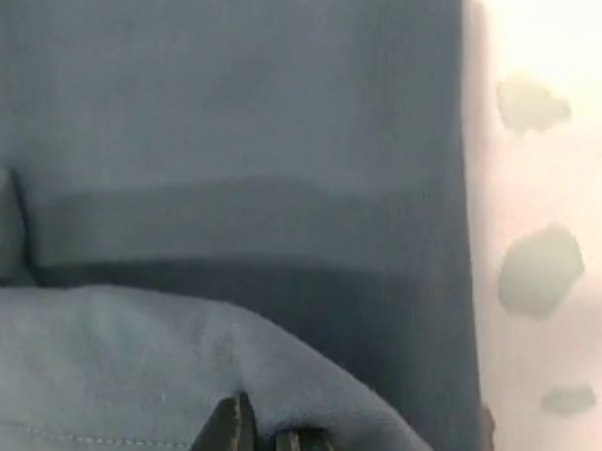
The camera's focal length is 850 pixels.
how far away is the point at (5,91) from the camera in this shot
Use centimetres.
That's 19.7 centimetres.
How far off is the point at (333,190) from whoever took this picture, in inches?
7.2 inches or so.
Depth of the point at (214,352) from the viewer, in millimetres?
Close to 151 millimetres.
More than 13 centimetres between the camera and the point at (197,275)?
yes
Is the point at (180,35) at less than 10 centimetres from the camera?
no
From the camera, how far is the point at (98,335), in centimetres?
That's 16.2 centimetres.
